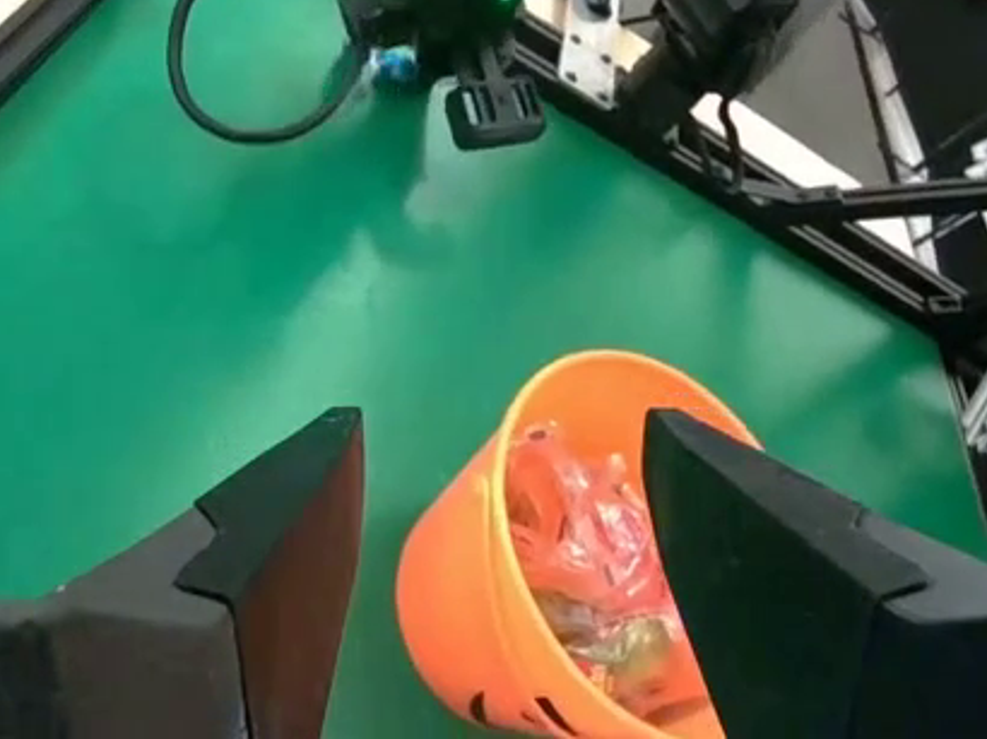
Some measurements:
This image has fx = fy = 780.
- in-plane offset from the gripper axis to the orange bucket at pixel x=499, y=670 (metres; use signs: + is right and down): [0.01, 0.16]
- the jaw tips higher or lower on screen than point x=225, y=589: higher
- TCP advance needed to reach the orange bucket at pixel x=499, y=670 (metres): 0.12
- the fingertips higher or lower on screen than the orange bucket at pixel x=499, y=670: higher
